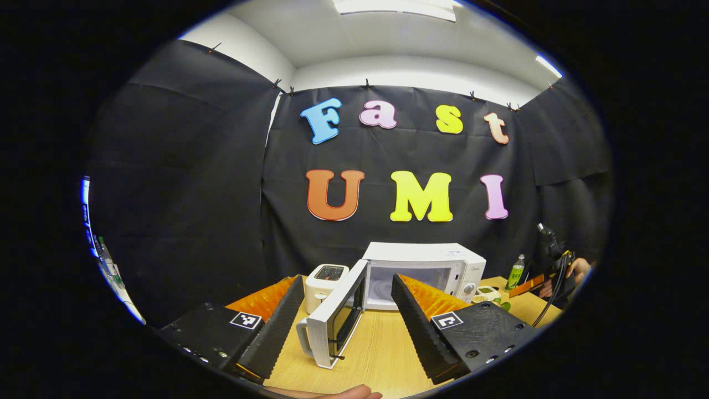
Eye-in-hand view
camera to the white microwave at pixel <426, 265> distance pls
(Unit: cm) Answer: 45.8 cm
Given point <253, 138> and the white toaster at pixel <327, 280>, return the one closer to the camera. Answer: the white toaster at pixel <327, 280>
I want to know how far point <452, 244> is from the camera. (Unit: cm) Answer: 66.8 cm
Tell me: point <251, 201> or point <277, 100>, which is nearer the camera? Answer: point <251, 201>
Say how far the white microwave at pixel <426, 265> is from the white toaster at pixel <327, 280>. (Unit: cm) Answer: 30.3 cm
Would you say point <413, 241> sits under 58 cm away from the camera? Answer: no
